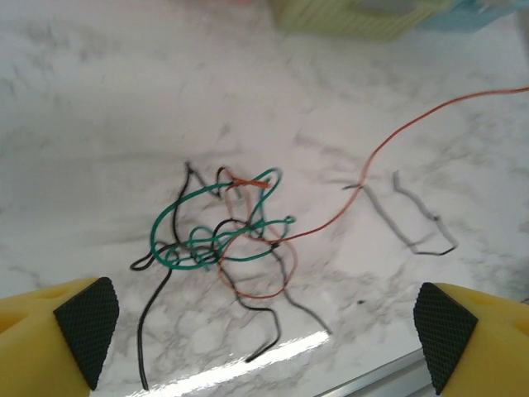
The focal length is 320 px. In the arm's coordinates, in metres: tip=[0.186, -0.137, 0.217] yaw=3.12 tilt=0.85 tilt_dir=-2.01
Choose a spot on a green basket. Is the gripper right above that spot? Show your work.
Green basket: pixel (327, 16)
Where the gripper would land: (166, 283)
Gap right in the image ≈ 0.143 m
Gap up in the image ≈ 0.291 m
Image right, in the arm's axes = (cos(yaw), sin(yaw)) = (cos(3.12), sin(3.12)) = (-1.000, 0.022)
Image up, in the arm's axes = (-sin(yaw), cos(yaw)) = (-0.022, -1.000)
Move = gap right * image right + gap up * image up = 0.143 * (-1.000, 0.022) + 0.291 * (-0.022, -1.000) = (-0.149, -0.288) m
Goal = tip + move = (0.186, -0.137) + (-0.149, -0.288) = (0.037, -0.425) m
Distance to move = sqrt((-0.149)^2 + (-0.288)^2) = 0.324 m
Lined up (within 0.02 m)? 0.324 >= 0.02, so no
